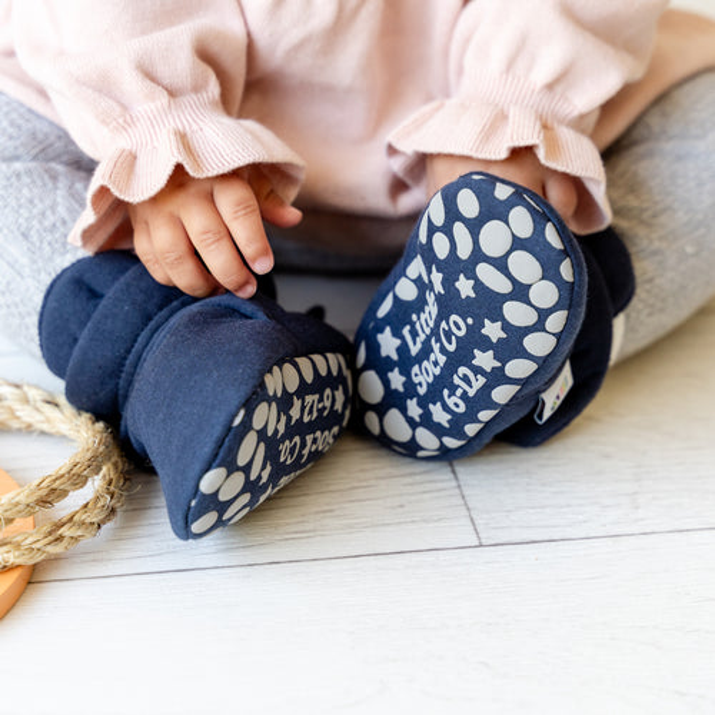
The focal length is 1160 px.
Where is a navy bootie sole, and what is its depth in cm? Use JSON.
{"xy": [469, 321], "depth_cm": 44.2}
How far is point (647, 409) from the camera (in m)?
0.564
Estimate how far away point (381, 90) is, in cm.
56.5
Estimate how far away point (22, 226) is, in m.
0.520
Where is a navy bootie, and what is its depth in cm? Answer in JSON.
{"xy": [198, 383], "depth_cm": 43.2}
